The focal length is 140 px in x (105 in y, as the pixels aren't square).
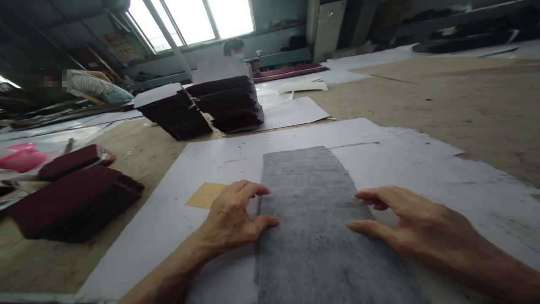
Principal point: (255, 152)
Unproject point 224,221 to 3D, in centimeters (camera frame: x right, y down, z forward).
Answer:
(-3.7, 11.1, 16.3)

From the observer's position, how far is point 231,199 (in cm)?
17.5

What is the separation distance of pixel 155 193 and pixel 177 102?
1.090ft

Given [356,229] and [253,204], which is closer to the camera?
[356,229]

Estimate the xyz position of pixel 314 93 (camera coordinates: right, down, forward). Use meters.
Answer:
(0.281, -0.373, 0.650)

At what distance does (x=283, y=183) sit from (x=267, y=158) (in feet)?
0.338

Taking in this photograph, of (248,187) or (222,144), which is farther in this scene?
(222,144)

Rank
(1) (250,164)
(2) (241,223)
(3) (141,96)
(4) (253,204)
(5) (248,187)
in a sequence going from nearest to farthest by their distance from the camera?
(2) (241,223)
(5) (248,187)
(4) (253,204)
(1) (250,164)
(3) (141,96)

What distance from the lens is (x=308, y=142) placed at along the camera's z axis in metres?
0.367

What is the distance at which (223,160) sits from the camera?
0.377 meters

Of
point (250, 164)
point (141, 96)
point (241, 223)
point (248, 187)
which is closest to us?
point (241, 223)

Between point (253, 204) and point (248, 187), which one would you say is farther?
point (253, 204)

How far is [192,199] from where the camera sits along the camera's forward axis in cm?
28.6

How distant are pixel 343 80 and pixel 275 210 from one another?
2.900 ft

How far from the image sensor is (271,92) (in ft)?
2.528

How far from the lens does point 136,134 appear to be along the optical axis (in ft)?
2.073

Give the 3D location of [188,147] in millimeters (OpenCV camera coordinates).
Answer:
(-233, -22, 473)

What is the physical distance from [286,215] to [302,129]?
33.4 cm

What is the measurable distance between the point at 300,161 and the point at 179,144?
43.8 cm

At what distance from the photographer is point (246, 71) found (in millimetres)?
363

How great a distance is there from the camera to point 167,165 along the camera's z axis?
1.336 feet

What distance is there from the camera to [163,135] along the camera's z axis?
58.2cm

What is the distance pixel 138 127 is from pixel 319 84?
3.250 ft
